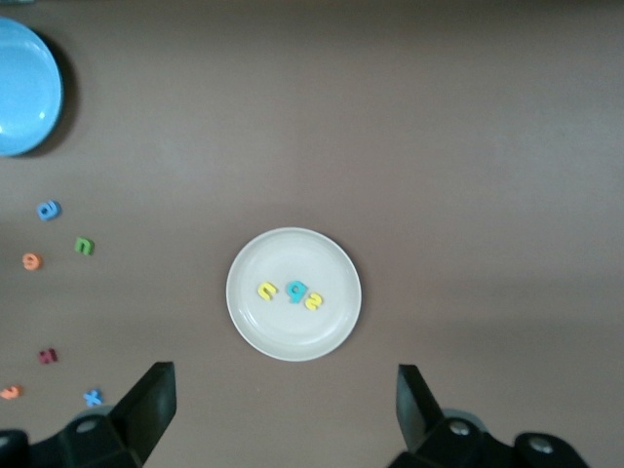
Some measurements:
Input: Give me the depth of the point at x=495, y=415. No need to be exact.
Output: 57 cm
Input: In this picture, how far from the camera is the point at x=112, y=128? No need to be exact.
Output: 58 cm
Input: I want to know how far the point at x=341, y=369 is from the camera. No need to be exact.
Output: 58 cm
